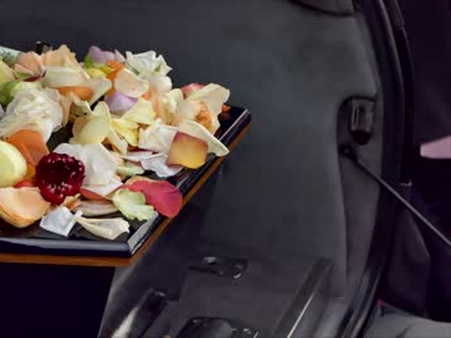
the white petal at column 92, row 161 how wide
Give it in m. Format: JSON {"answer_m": 0.04}
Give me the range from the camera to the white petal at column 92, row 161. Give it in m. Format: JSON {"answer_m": 1.61}
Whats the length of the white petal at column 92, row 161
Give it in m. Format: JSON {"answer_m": 0.07}
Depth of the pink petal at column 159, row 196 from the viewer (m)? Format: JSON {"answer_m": 1.60}
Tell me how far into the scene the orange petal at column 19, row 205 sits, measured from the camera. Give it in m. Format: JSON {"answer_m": 1.52}
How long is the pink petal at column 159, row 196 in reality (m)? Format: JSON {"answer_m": 0.06}
